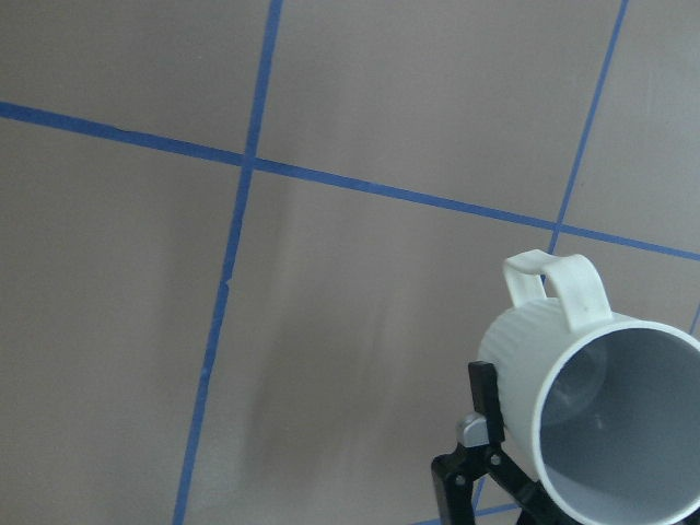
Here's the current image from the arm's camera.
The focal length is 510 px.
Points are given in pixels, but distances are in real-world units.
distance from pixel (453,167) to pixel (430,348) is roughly 7.8 in
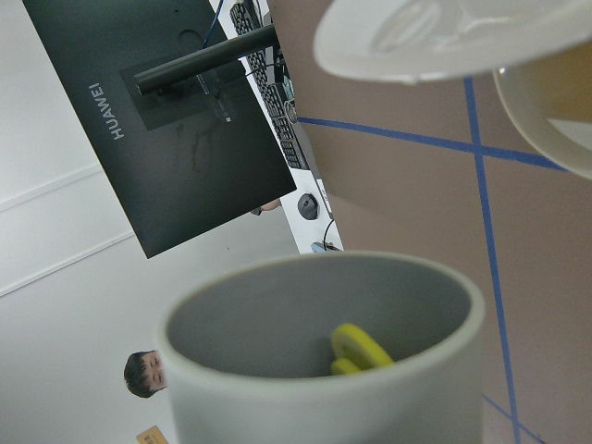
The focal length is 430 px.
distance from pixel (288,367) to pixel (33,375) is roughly 117.6 in
